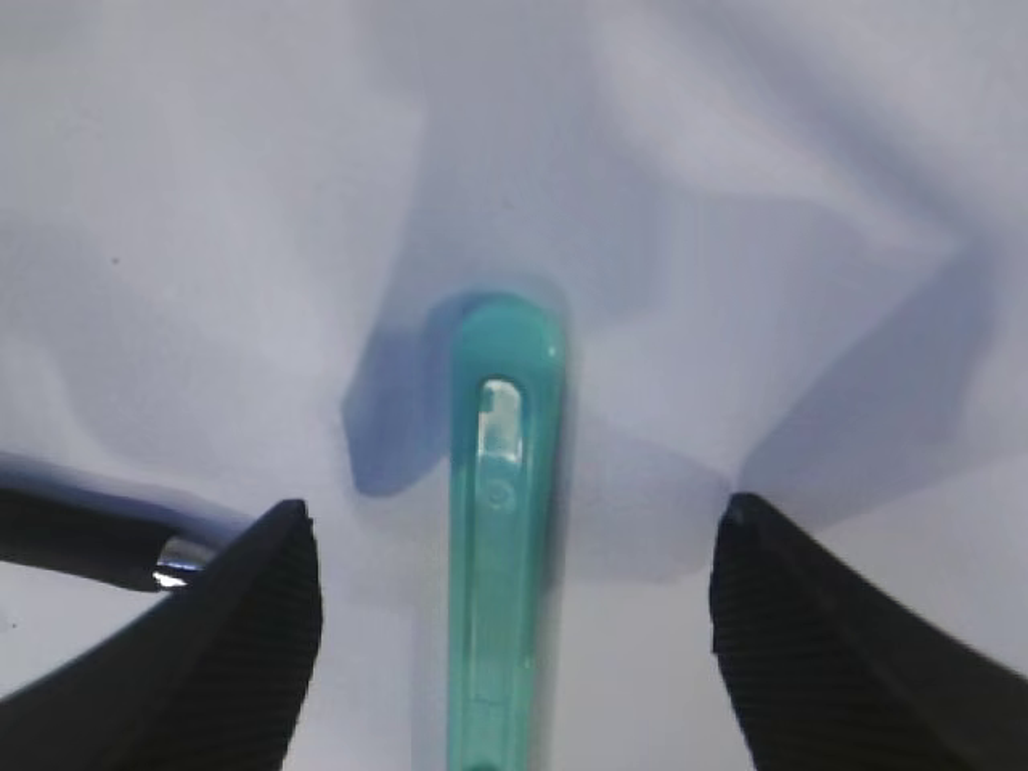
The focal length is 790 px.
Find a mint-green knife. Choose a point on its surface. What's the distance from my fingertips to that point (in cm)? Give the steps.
Where the fingertips would meet: pixel (508, 520), depth ≈ 12.1 cm
Mint-green knife: pixel (508, 349), depth ≈ 10.7 cm
Forward = object depth - fingertip depth = 10.7 - 12.1 = -1.4 cm
Right of the fingertips ≈ 0.0 cm
Down from the fingertips ≈ -2.6 cm
Straight-line distance = √(forward² + right² + down²) = √((-1.4)² + 0.0² + (-2.6)²) = 3.0 cm
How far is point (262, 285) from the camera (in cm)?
11.4
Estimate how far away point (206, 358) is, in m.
0.122
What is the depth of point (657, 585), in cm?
13.2
